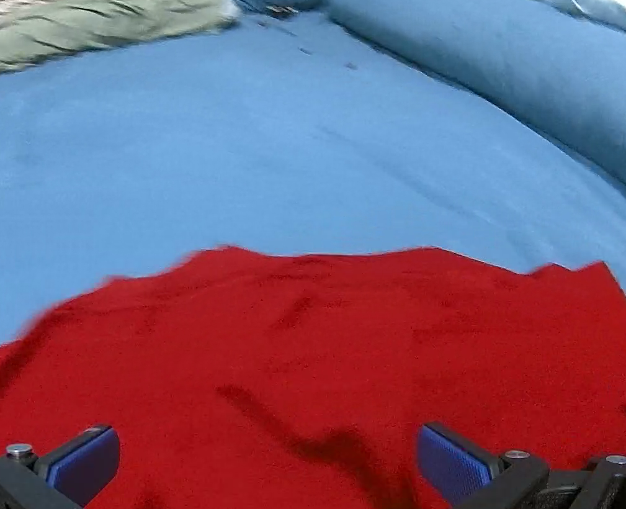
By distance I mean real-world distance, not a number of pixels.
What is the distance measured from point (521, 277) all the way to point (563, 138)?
0.944ft

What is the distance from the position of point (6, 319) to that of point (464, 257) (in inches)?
11.36

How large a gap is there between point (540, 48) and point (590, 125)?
0.389ft

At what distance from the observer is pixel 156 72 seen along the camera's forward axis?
642 mm

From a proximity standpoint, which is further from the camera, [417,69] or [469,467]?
[417,69]

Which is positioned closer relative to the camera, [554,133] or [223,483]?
[223,483]

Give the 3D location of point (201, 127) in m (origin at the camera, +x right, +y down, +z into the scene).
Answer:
(-0.113, -0.134, 0.458)

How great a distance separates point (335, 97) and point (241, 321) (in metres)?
0.407

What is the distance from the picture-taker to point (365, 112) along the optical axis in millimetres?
515

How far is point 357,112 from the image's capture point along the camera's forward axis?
1.690 feet

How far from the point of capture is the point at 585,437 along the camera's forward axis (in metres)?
0.181

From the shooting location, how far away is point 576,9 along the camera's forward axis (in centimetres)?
48.7

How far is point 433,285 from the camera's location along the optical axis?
265 millimetres

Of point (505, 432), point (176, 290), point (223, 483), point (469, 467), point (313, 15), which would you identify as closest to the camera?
point (469, 467)

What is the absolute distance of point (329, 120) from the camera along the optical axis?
488 millimetres

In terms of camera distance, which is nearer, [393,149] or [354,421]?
[354,421]

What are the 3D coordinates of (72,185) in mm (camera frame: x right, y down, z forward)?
(-202, -64, 352)

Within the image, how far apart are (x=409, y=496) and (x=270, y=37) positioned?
87.9 centimetres

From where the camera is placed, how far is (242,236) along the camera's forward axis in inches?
11.92

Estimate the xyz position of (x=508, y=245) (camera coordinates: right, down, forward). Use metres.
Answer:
(0.143, -0.010, 0.316)

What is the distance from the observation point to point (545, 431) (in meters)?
0.185

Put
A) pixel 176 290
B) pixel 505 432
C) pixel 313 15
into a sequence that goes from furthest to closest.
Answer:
pixel 313 15 > pixel 176 290 > pixel 505 432

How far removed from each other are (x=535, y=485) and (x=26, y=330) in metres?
0.240
